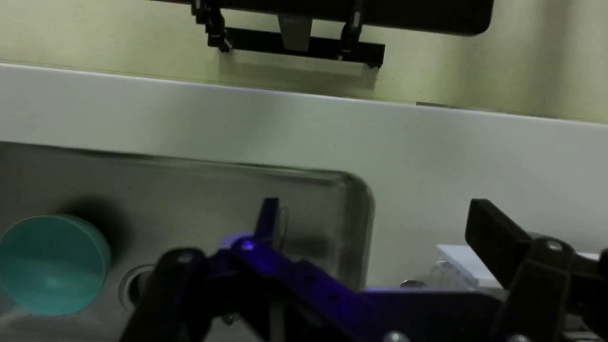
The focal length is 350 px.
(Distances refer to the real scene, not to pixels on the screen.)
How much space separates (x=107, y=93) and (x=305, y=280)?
453 millimetres

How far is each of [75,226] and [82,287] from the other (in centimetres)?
11.2

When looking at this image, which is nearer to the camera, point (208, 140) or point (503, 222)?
point (503, 222)

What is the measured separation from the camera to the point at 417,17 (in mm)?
526

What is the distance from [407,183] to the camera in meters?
0.491

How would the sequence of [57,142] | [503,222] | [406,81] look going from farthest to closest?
[406,81] → [57,142] → [503,222]

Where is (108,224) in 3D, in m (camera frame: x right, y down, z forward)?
(-0.353, 0.093, 0.621)

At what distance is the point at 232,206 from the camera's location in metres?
0.623

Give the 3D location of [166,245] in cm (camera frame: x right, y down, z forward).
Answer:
(-25.2, 13.2, 63.3)

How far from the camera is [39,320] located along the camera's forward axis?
2.139 feet

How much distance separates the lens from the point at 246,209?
62.4 centimetres

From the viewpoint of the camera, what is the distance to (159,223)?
2.048 feet

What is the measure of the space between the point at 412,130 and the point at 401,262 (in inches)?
7.50

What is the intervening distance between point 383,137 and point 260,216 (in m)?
0.365

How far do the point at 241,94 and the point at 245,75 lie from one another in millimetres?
1034

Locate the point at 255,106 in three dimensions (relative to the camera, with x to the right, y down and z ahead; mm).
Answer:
(-66, -86, 456)

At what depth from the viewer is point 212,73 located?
1.428 metres

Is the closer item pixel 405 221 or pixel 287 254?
pixel 405 221

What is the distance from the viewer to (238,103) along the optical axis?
1.490 feet

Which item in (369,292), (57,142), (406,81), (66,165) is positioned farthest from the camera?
(406,81)

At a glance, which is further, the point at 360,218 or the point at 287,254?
the point at 287,254

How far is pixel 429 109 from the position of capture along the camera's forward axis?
0.475 m

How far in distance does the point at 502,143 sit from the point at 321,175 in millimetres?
265
